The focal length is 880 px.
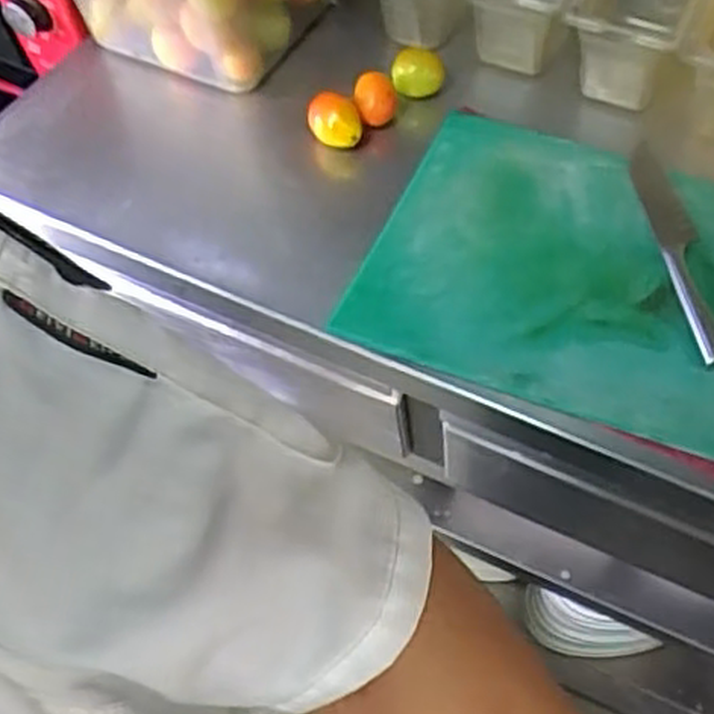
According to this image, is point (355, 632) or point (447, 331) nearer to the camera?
point (355, 632)

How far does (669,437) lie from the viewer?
2.009 ft

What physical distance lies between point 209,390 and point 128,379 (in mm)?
25

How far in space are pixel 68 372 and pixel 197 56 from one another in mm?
669

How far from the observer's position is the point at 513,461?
72.7 cm

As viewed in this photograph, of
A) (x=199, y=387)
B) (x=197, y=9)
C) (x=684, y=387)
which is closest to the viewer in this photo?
(x=199, y=387)

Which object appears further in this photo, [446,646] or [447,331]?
[447,331]

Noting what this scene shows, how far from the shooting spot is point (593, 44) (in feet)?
2.493

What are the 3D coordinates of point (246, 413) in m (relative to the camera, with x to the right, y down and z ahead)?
(-0.031, 0.017, 0.265)

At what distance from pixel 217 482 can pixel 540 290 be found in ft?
1.573

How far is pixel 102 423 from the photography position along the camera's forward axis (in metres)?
0.241

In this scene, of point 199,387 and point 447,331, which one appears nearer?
point 199,387

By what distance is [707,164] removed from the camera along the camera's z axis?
80.4 cm

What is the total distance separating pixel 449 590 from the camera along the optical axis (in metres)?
0.285

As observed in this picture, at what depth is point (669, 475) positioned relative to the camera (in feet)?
1.988

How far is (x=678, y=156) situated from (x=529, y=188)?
0.561 feet

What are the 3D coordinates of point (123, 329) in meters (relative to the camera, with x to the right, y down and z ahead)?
(-0.061, -0.007, 0.250)

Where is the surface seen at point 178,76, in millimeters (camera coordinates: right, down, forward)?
(-167, -271, 907)

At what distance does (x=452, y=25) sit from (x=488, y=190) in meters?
0.185

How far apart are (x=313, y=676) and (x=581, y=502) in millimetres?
499

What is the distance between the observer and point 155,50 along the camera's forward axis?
87.3 centimetres

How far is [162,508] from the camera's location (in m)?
0.245

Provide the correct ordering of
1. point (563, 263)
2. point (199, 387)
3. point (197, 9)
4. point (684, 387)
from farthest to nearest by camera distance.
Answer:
point (197, 9)
point (563, 263)
point (684, 387)
point (199, 387)
